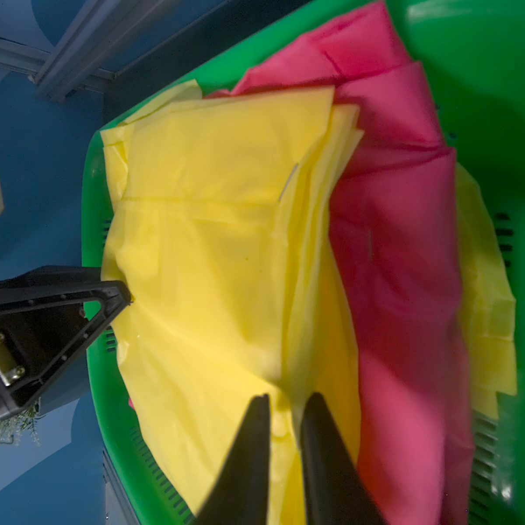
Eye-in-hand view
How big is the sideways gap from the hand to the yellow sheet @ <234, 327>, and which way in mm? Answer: left 15 millimetres
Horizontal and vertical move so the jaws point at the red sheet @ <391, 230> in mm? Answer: right 36 millimetres / up 53 millimetres
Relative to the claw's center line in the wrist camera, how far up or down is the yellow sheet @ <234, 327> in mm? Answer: up 22 millimetres
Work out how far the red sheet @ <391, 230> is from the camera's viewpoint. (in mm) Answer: approximately 91 millimetres
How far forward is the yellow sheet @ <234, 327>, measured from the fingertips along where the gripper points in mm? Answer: approximately 18 millimetres
